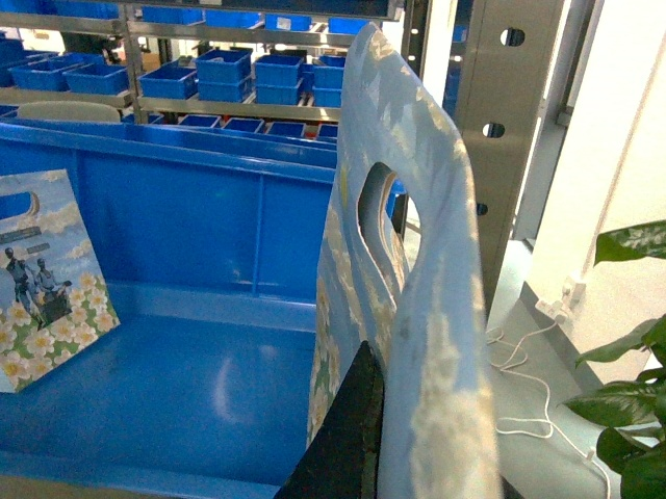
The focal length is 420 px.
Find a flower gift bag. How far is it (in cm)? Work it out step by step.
Location: (56, 309)
Edges: (59, 171), (59, 365)
Size in pixels = 365 − 171 = 194 px
True size ≈ 17.5 cm
Distance from the camera = focal length × true size / size in pixels = 420 × 17.5 / 194 = 37.9 cm
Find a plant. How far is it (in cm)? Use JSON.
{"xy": [630, 408], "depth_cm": 91.6}
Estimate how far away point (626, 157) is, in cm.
112.9
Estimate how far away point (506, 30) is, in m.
0.226
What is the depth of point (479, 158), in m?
0.258
